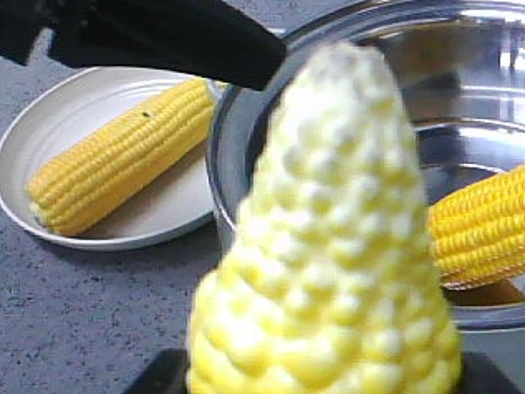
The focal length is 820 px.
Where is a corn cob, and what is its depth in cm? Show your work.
Position in the image: (115, 163)
Edge pixels: (104, 126), (143, 186)
Apparent span = √((143 - 104)² + (186 - 126)²) = 72 px
Real span ≈ 4.6 cm
Depth = focal length · real span / apparent span = 820 · 4.6 / 72 = 52.4 cm
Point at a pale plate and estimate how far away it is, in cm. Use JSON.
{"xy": [91, 96], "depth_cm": 62.6}
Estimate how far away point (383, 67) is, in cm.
10.0
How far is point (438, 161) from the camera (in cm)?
49.7
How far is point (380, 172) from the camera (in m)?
0.095
